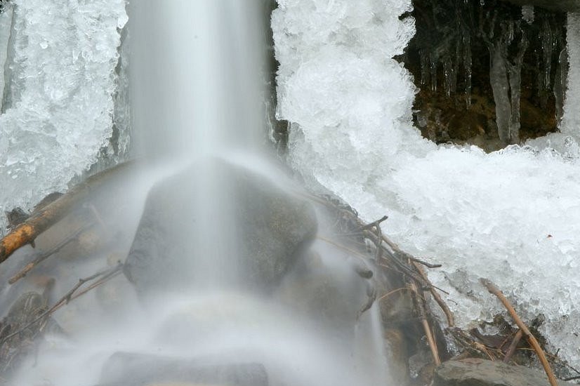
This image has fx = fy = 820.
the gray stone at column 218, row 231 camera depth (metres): 1.75
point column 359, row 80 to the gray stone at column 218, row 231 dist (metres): 0.52
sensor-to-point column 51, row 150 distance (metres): 1.85
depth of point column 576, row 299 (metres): 1.72
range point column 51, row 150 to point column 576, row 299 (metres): 1.19
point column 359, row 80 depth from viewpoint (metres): 1.95
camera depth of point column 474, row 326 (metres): 1.72
